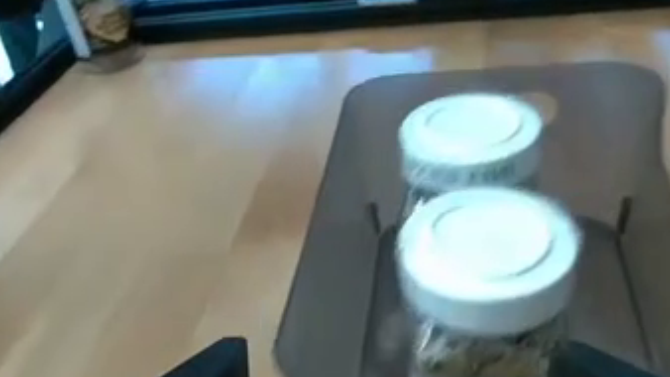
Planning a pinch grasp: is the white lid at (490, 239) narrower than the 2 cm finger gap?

no

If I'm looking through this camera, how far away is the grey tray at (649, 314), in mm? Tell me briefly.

The grey tray at (649, 314) sits 274 mm from the camera.

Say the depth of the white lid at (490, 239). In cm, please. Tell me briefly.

The white lid at (490, 239) sits 16.3 cm from the camera.

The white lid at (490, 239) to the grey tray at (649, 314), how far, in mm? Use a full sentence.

The 3D distance between the white lid at (490, 239) and the grey tray at (649, 314) comes to 150 mm.

